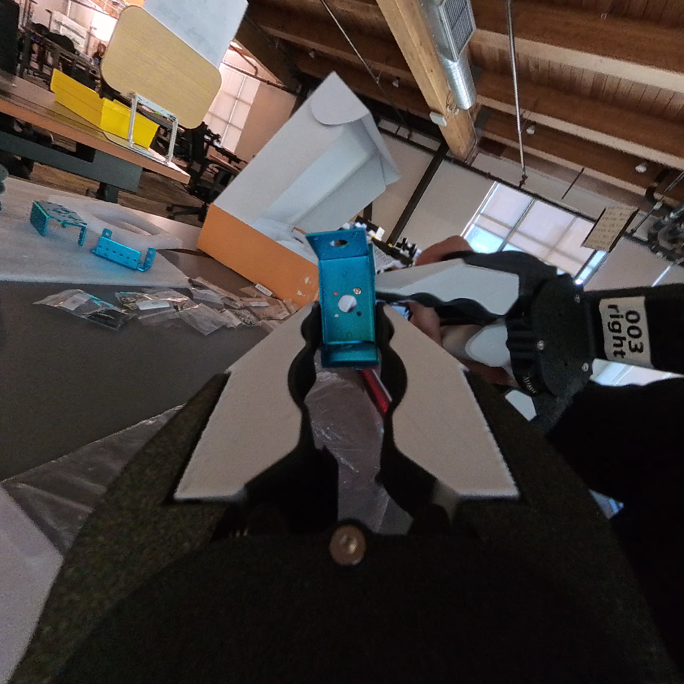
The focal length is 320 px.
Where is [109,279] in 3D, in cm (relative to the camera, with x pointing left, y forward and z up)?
(24.9, 35.4, 6.7)

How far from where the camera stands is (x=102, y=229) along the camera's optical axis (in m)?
0.430

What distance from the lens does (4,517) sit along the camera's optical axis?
152 millimetres

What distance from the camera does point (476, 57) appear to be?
3835mm

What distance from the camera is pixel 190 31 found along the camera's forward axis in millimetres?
1015

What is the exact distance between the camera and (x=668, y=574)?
0.225 m

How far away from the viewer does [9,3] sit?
50.12 inches

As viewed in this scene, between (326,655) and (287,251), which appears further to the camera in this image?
(287,251)

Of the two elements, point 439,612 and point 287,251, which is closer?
point 439,612

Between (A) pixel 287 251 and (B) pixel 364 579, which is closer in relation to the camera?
(B) pixel 364 579

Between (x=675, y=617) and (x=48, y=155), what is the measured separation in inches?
59.62

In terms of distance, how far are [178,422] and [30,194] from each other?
1.841 feet

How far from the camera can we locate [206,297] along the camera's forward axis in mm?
429

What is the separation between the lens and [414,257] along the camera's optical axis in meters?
4.519

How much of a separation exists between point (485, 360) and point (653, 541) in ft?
0.702

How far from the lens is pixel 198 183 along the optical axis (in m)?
3.235

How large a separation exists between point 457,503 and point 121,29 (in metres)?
1.411

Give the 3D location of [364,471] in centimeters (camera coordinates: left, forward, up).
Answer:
(-2.1, 29.4, -11.7)

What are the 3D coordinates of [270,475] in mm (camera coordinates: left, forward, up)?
(14, 67, -27)

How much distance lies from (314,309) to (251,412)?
0.177ft

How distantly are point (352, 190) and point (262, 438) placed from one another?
832 mm
